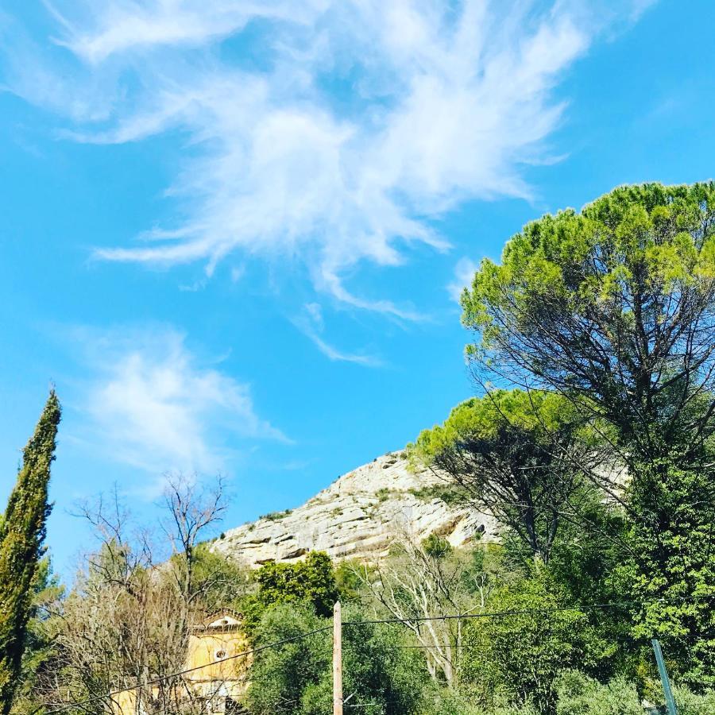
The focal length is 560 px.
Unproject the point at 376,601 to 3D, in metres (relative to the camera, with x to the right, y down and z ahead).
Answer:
(0.80, 10.02, 22.98)

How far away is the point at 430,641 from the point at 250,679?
23.9ft

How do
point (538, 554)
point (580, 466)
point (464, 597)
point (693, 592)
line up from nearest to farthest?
point (693, 592) < point (580, 466) < point (538, 554) < point (464, 597)

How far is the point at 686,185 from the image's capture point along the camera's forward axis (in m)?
12.0

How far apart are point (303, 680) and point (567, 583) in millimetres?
7427

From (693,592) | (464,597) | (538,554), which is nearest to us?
(693,592)

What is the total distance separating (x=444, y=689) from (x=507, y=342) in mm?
10386

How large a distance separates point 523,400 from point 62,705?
14.4 m

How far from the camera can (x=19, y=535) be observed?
1190 cm

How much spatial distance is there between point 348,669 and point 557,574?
6071mm

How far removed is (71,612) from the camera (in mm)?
14656

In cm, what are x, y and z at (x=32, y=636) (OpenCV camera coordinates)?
(-1268, 1088, 2183)

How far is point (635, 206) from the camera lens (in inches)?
464

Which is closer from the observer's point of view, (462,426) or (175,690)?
(175,690)

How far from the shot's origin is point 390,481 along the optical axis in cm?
6247

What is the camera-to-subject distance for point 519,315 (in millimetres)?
12875

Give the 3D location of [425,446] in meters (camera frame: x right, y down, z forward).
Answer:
(2.20, 2.87, 18.17)

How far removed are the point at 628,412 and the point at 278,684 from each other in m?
11.0

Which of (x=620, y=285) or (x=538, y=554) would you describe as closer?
(x=620, y=285)

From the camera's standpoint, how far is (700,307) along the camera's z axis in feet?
36.7

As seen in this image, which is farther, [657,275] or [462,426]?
[462,426]

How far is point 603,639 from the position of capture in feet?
43.1

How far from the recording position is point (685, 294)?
11.2 meters
